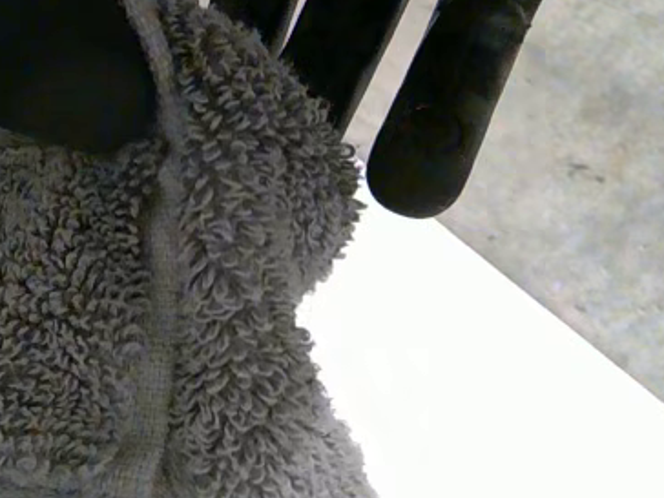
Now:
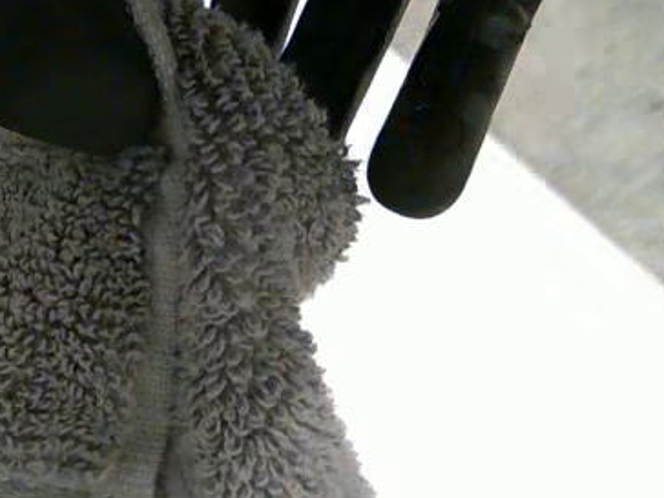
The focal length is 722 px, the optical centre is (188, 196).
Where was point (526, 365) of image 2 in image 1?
[477, 445]
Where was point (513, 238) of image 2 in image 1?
[451, 309]
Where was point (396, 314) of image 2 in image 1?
[341, 399]
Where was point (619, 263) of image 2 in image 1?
[556, 329]
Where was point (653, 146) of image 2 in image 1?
[578, 210]
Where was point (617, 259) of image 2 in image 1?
[554, 325]
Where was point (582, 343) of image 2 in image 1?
[530, 416]
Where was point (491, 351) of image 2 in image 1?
[441, 431]
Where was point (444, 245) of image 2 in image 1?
[383, 321]
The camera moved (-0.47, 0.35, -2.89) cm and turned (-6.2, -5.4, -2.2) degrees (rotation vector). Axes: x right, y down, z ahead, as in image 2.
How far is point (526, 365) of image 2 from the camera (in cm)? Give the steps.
Match in image 1: (477, 445)
Lens distortion: small
With the camera's turn undone = (477, 445) rotated by (6.2, 5.4, 2.2) degrees = (540, 381)
Shift in y = 381 - 365 = 16 px
Pixels from centre = 381 - 196 = 185 px
Depth = (focal length · move down - pixels from centre · move ahead) / shift = (722 · 0.35 - 185 · (-2.89)) / 16 = (252.7 - (-534.65)) / 16 = 787.35 / 16 = 49.2 cm
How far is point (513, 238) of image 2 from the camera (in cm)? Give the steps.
Match in image 1: (451, 309)
Lens distortion: small
With the camera's turn undone = (451, 309) rotated by (6.2, 5.4, 2.2) degrees = (524, 244)
Shift in x = 524 - 513 = 11 px
Pixels from centre = 524 - 188 = 336 px
Depth = (focal length · move right - pixels from centre · move ahead) / shift = (722 · (-0.47) - 336 · (-2.89)) / 11 = (-339.34 - (-971.04)) / 11 = 631.7 / 11 = 57.4 cm
